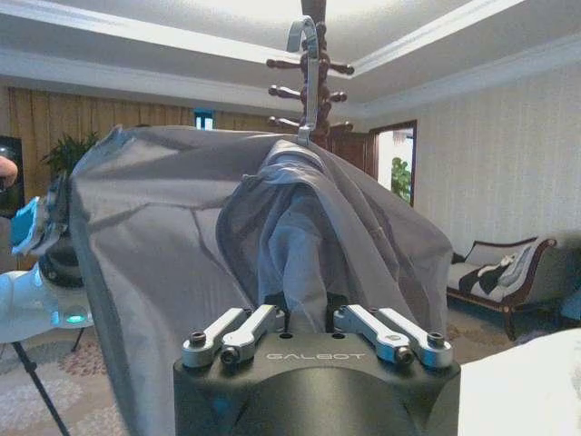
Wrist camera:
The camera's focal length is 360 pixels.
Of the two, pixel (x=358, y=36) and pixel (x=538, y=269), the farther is pixel (x=358, y=36).
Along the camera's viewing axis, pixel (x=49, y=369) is 2.23 m out.
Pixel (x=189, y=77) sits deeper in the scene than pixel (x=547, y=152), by 0.98 m.
